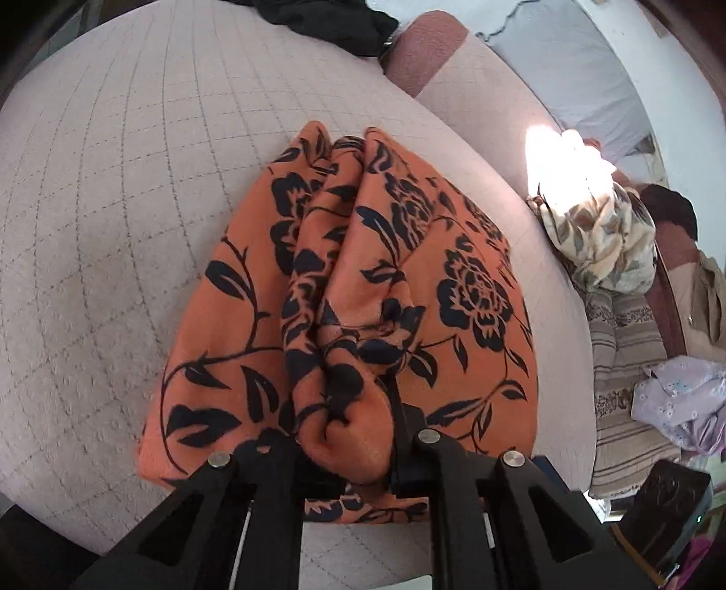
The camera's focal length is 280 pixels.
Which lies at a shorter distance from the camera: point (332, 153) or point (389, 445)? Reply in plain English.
Point (389, 445) is the nearer one.

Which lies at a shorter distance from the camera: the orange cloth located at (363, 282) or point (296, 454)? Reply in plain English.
Point (296, 454) is the nearer one.

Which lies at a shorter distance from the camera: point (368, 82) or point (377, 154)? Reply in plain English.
Point (377, 154) is the nearer one.

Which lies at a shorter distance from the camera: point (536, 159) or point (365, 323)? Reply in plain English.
Point (365, 323) is the nearer one.

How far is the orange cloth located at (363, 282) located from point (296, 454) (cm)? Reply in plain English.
It comes to 7.4cm.

